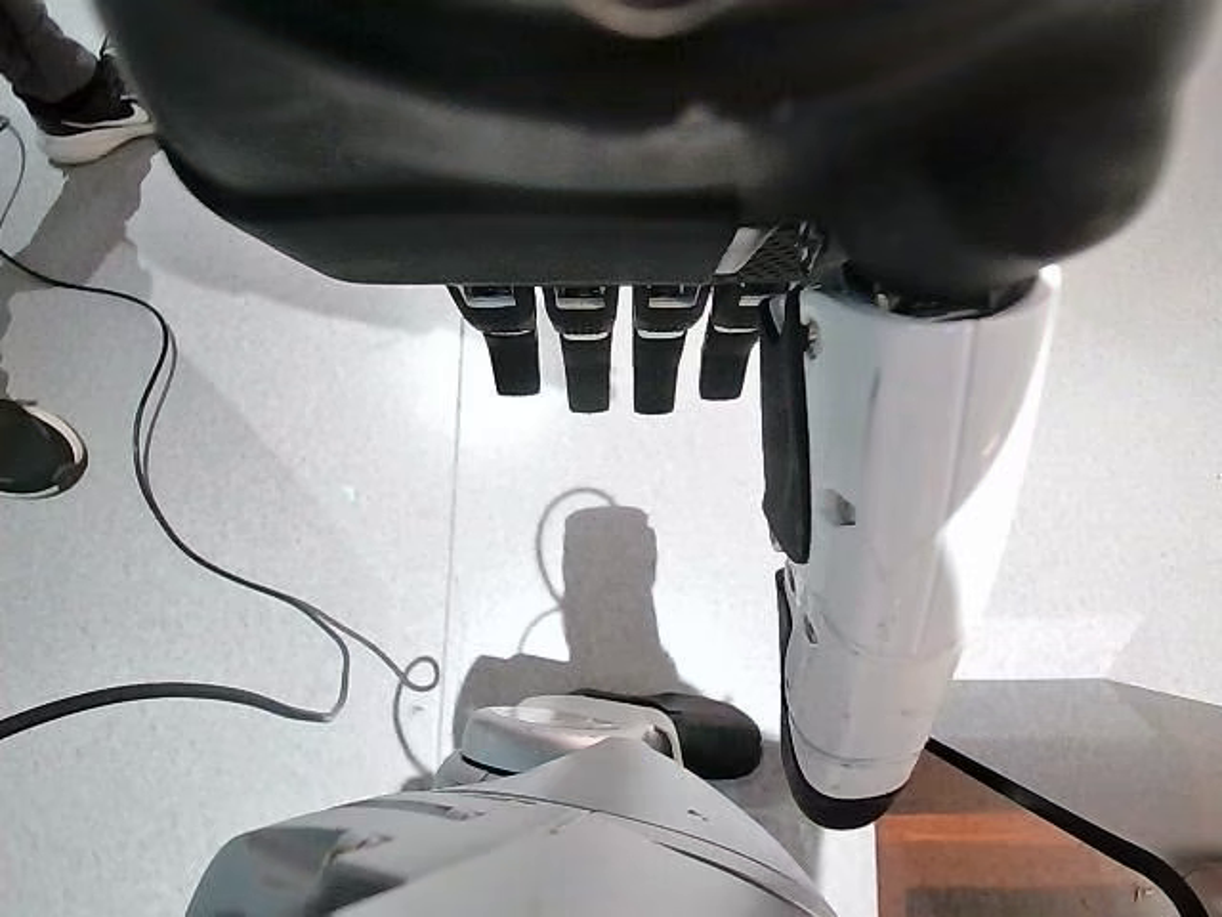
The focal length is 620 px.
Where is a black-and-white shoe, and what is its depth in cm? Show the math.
Location: (44, 457)
Endpoints: (43, 411), (43, 497)
Size in pixels = 497 − 411 = 86 px
Physical size ≈ 8.6 cm
Distance = focal length × physical size / size in pixels = 620 × 8.6 / 86 = 62.0 cm
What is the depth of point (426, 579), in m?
0.596
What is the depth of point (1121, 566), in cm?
61.6
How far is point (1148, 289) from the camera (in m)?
0.727
